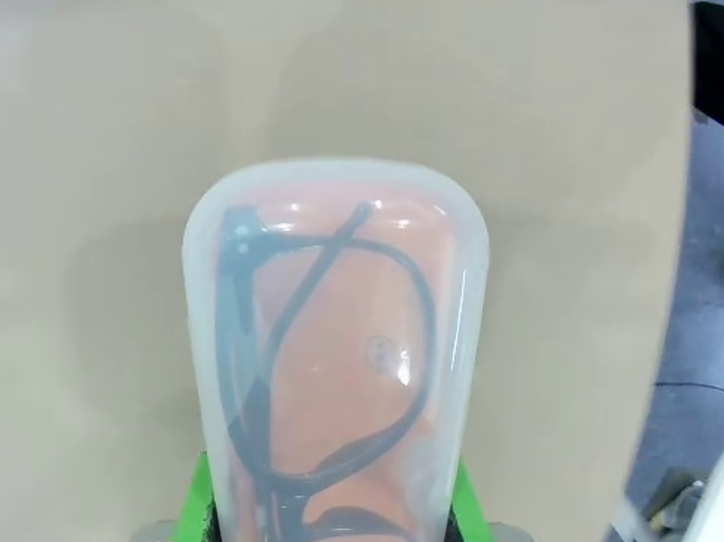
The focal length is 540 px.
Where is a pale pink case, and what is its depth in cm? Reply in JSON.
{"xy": [326, 355], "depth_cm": 10.5}
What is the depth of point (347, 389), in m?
0.108
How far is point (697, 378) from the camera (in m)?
1.340
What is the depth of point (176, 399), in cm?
21.4
